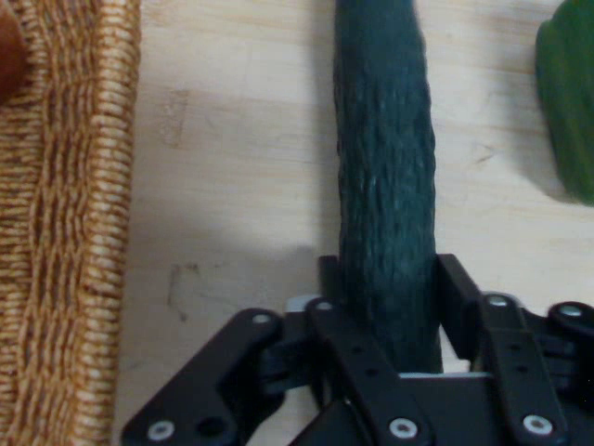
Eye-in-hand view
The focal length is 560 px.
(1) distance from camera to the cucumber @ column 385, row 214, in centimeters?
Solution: 17.9 centimeters
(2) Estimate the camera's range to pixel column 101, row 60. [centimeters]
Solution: 14.3 centimeters
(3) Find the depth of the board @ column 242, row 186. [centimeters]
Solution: 22.2 centimeters
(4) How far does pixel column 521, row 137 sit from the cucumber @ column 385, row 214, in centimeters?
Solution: 9.1 centimeters
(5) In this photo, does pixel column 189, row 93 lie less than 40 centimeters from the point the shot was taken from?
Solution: Yes
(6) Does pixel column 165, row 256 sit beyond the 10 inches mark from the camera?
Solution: No
